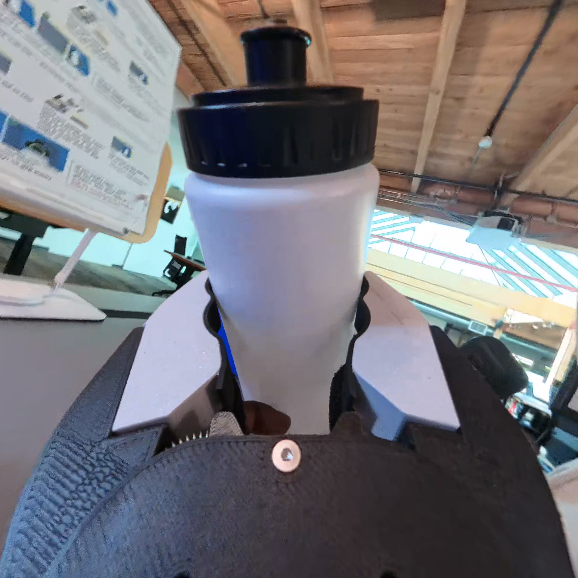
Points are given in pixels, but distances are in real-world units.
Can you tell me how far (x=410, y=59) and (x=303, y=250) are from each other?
3475 mm

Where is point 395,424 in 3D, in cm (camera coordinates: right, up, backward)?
(2.7, -3.5, -6.2)

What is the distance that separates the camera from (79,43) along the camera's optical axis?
0.360m

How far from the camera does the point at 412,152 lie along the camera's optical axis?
11.822ft

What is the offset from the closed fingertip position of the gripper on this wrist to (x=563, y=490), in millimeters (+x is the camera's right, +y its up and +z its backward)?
(202, -157, -34)

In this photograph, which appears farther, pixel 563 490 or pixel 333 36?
pixel 333 36

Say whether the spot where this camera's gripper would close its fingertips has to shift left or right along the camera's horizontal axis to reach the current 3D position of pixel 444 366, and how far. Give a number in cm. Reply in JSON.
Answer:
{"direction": "right", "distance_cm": 4.7}

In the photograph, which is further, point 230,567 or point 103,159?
point 103,159

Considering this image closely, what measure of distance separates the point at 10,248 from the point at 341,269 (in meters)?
4.663

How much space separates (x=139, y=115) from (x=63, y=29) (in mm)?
123

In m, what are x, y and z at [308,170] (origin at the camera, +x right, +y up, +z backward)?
(0.005, 0.030, -0.062)

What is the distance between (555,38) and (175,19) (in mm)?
3956

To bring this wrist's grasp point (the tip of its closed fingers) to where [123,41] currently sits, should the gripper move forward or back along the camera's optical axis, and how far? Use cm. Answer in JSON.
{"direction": "forward", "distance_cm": 27.7}

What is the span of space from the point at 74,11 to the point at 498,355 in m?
0.677

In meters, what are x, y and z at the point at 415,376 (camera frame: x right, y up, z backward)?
(0.036, -0.025, -0.070)

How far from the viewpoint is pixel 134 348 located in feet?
0.259

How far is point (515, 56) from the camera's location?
2059mm

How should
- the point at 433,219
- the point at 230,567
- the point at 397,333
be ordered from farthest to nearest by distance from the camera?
the point at 433,219 > the point at 397,333 > the point at 230,567

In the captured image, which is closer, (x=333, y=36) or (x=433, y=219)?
(x=333, y=36)

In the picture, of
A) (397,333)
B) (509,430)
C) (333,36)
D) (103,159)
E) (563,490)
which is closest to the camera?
(509,430)

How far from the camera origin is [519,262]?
4.821m

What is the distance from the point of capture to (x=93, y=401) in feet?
0.209

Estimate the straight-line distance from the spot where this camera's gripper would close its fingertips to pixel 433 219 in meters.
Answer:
4.795

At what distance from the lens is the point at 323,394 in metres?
0.122

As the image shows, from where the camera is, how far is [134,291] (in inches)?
136.07

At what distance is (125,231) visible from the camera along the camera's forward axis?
44.5 centimetres

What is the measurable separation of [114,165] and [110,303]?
28.5 cm
